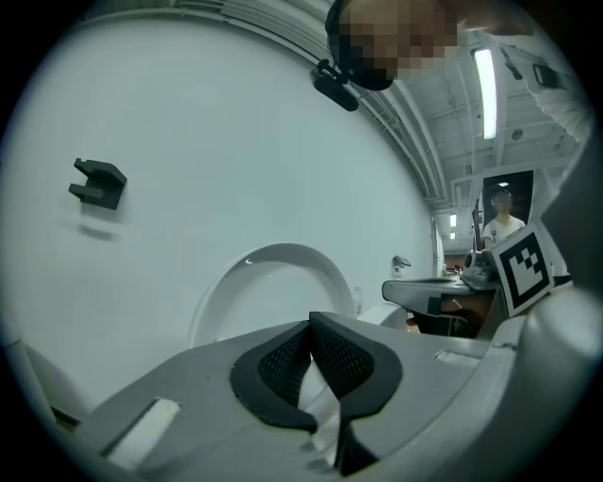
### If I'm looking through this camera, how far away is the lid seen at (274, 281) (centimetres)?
24.7 cm

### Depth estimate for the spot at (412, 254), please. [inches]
59.3 in

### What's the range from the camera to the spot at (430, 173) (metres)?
1.817 m

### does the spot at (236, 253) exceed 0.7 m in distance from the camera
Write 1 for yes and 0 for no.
0

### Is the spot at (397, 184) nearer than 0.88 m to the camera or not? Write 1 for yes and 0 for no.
0

